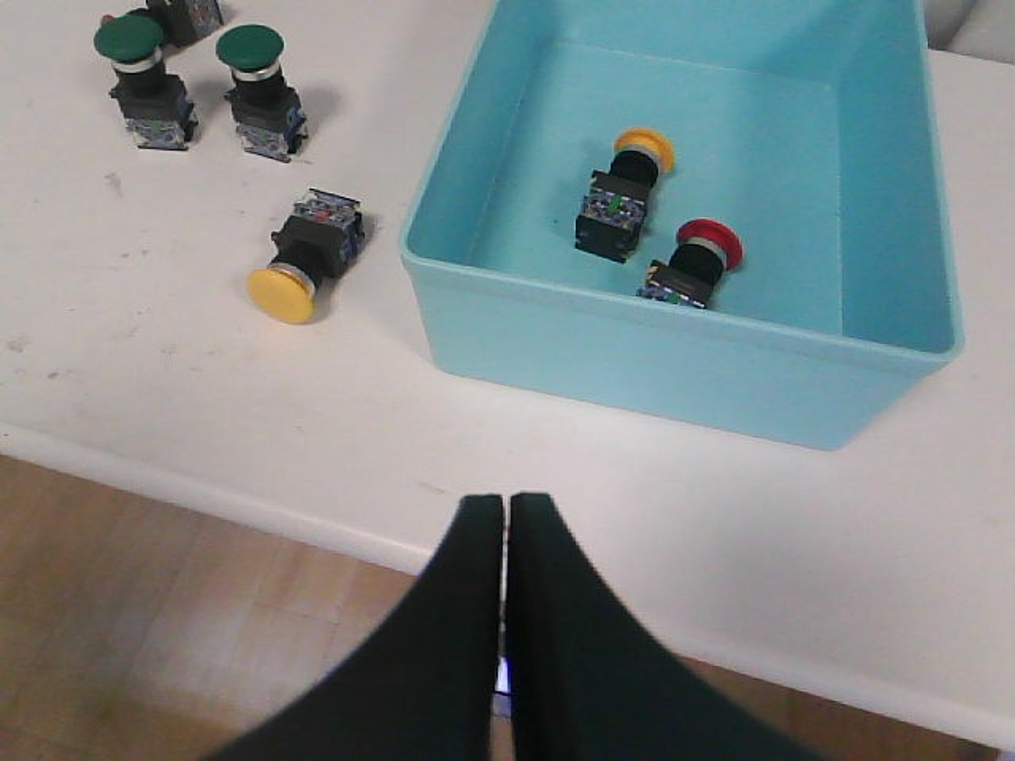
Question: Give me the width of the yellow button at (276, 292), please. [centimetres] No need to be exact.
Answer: 4cm

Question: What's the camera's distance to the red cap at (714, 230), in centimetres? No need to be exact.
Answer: 44cm

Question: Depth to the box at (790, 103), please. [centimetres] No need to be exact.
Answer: 55cm

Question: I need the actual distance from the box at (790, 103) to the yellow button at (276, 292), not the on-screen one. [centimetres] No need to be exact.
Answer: 37cm

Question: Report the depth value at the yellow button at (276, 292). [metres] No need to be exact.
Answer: 0.42m

